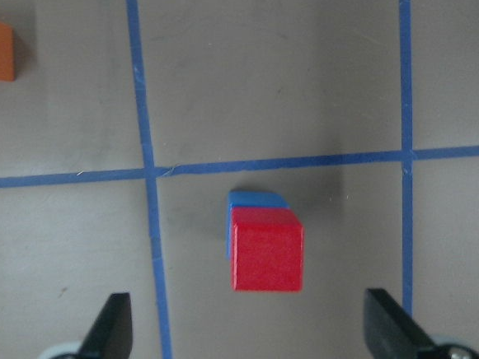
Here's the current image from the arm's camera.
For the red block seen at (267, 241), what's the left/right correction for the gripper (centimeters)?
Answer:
right: 2.2
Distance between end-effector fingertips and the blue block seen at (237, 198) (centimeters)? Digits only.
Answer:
16.9
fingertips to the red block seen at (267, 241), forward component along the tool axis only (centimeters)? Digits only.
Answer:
10.2
